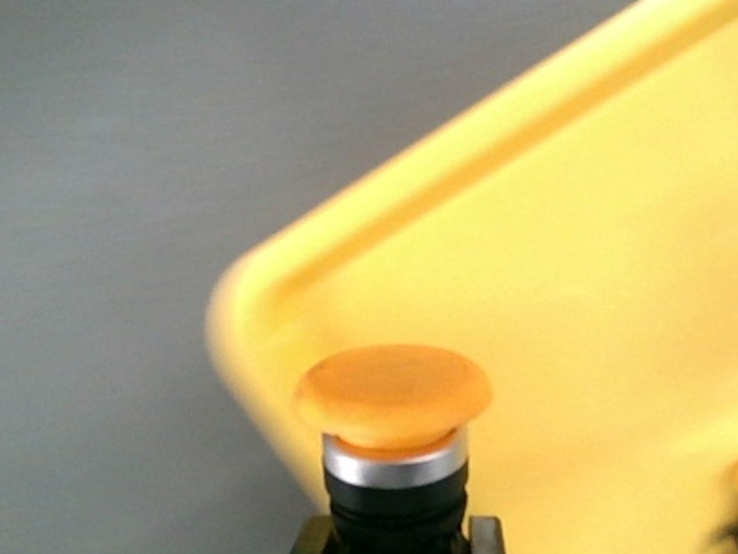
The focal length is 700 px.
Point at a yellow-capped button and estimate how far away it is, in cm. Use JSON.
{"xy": [391, 402], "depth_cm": 13.0}
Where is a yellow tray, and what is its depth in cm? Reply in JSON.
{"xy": [715, 247], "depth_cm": 27.1}
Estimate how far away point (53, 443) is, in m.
0.31
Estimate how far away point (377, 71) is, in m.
0.26
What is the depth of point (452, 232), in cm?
27.3
